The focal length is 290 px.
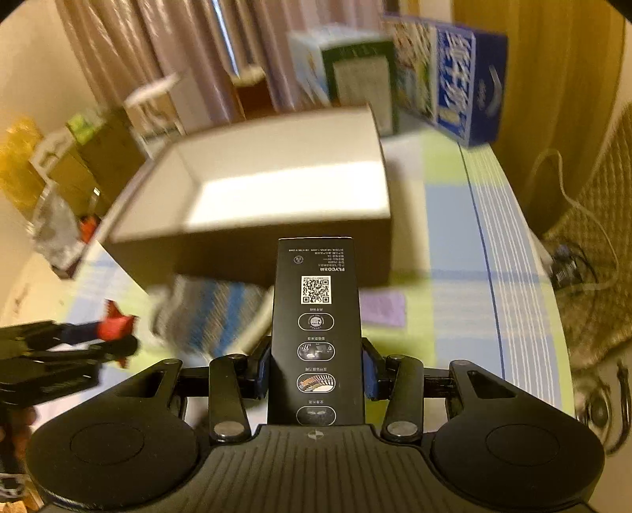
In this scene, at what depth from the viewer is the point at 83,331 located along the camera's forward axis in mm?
211

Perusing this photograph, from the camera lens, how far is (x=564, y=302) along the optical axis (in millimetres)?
564

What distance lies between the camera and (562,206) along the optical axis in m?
0.66

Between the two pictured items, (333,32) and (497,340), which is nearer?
(497,340)

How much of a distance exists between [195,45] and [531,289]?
5.420 feet

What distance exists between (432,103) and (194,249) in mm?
505

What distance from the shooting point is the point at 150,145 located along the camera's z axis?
588mm

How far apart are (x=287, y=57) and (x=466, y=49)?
3.685 ft

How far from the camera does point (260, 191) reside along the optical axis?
0.47m

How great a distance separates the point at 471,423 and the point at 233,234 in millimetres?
250

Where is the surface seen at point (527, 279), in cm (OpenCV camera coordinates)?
(26.0, 0.8, 29.5)

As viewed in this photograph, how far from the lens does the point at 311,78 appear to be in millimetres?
464

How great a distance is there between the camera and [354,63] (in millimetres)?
374

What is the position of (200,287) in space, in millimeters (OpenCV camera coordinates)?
(-133, 16, 322)

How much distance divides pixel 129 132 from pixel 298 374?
1.58 meters

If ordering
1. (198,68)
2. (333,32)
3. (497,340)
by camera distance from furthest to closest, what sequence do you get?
1. (198,68)
2. (333,32)
3. (497,340)

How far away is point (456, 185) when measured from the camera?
0.41 metres

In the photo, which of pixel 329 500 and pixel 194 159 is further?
pixel 194 159

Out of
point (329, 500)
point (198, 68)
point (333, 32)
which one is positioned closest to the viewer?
point (329, 500)

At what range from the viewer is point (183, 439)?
0.05 meters

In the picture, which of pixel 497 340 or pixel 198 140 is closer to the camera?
pixel 497 340

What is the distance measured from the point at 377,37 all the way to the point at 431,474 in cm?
51.3

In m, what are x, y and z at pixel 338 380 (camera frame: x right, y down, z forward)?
(0.009, 0.043, 0.113)
